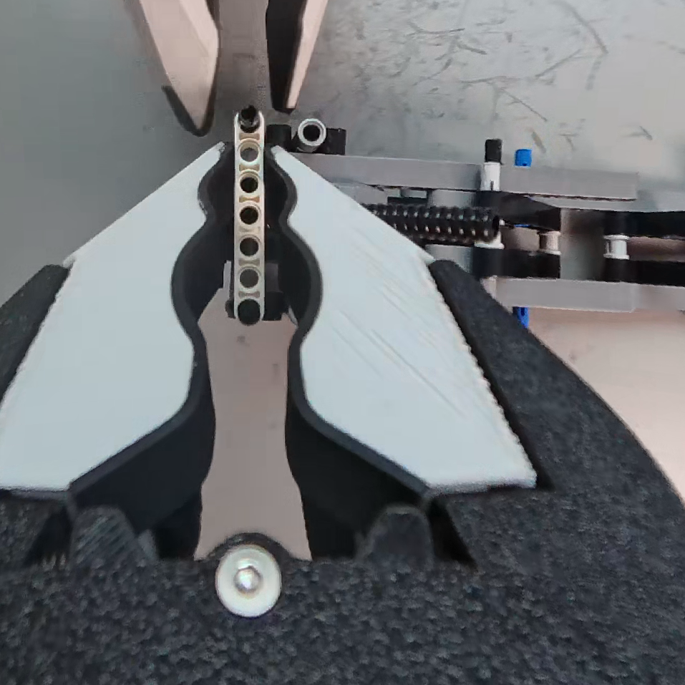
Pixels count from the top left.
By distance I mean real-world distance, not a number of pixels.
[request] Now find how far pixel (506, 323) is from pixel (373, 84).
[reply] Approximately 14.6 centimetres.
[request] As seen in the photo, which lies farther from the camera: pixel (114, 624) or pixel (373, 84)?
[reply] Pixel (373, 84).
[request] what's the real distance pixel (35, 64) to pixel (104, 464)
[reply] Approximately 19.1 centimetres.
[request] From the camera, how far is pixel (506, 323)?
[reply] Approximately 9.1 centimetres.
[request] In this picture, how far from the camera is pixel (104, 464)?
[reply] Approximately 6.7 centimetres.
